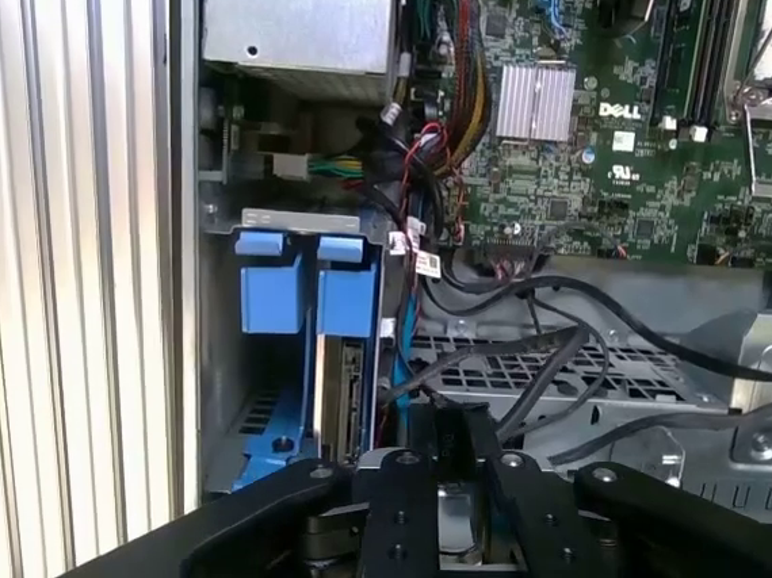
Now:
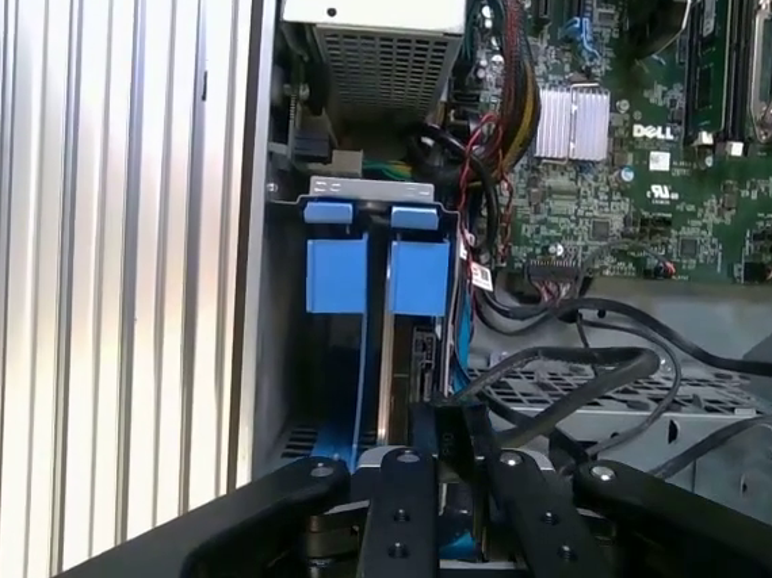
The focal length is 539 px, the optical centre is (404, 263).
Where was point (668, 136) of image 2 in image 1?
[635, 115]
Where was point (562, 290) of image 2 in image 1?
[516, 268]
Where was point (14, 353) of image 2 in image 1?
[3, 314]
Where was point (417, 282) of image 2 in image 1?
[344, 307]
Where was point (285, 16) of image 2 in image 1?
[205, 56]
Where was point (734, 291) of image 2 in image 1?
[688, 269]
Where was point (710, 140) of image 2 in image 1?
[673, 125]
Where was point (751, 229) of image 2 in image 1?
[709, 211]
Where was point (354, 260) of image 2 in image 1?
[285, 286]
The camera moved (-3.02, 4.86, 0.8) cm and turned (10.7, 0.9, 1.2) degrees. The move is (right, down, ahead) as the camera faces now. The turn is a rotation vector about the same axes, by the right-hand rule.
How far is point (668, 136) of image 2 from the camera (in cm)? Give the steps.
Match in image 1: (635, 115)
Lens distortion: small
With the camera's turn undone = (635, 115) rotated by (-10.7, -0.9, -1.2) degrees = (616, 215)
Parallax in y = 215 - 136 = 79 px
Pixels from centre = 215 - 263 = -48 px
Depth = (focal length * move down - pixels from centre * move ahead) / parallax = (539 * 4.86 - (-48) * 0.8) / 79 = (2619.54 - (-38.4)) / 79 = 2657.94 / 79 = 33.6 cm
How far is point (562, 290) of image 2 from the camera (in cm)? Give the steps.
Match in image 1: (516, 268)
Lens distortion: small
With the camera's turn undone = (516, 268) rotated by (-10.7, -0.9, -1.2) degrees = (510, 368)
Parallax in y = 368 - 290 = 78 px
Pixels from centre = 368 - 263 = 105 px
Depth = (focal length * move down - pixels from centre * move ahead) / parallax = (539 * 4.86 - 105 * 0.8) / 78 = (2619.54 - 84) / 78 = 2535.54 / 78 = 32.5 cm
